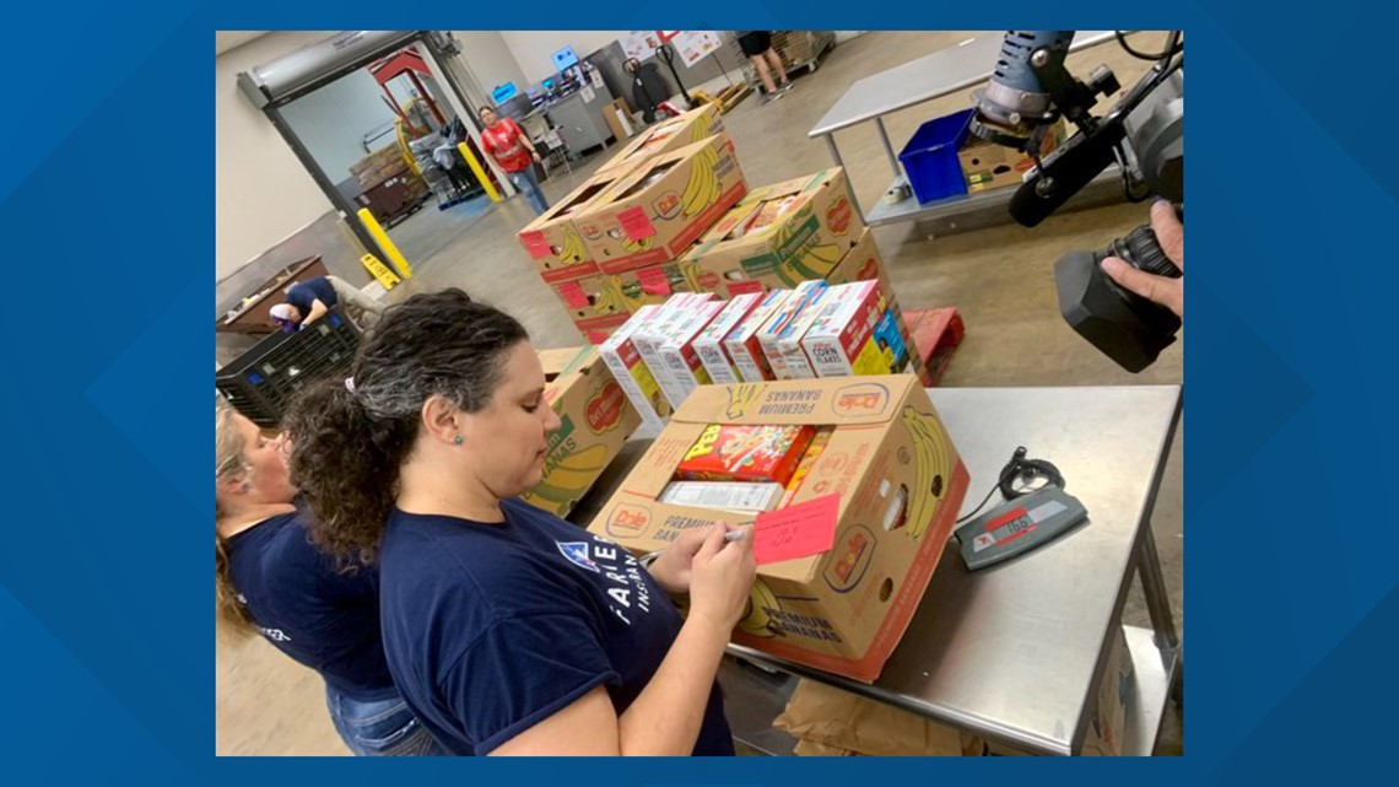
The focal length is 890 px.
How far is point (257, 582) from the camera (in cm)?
130.9
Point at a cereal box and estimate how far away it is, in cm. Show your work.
Position in the image: (746, 452)
Edge pixels: (676, 467), (809, 445)
Size in pixels = sqrt((809 - 676)^2 + (467 - 445)^2) = 135 px
True size: about 21.8 cm
Distance = focal length * true size / size in pixels = 890 * 21.8 / 135 = 143.7 cm
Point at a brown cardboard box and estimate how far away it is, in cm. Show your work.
Position in the image: (869, 527)
Edge pixels: (637, 465), (945, 544)
Size in pixels = sqrt((945 - 637)^2 + (544 - 465)^2) = 318 px
True size: about 46.8 cm
Distance = focal length * true size / size in pixels = 890 * 46.8 / 318 = 131.0 cm
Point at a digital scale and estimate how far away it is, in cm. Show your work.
Position in the image: (1019, 527)
Edge pixels: (961, 550), (1081, 503)
Size in pixels = sqrt((1081 - 961)^2 + (550 - 503)^2) = 129 px
True size: about 19.9 cm
Distance = focal length * true size / size in pixels = 890 * 19.9 / 129 = 137.3 cm
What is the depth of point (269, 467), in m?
1.39
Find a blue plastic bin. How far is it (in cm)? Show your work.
Position in the image: (936, 157)
Edge pixels: (922, 201), (950, 116)
Size in pixels = sqrt((950 - 922)^2 + (201 - 116)^2) = 89 px
True size: about 32.4 cm
Distance = focal length * true size / size in pixels = 890 * 32.4 / 89 = 324.0 cm
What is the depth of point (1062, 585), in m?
1.28
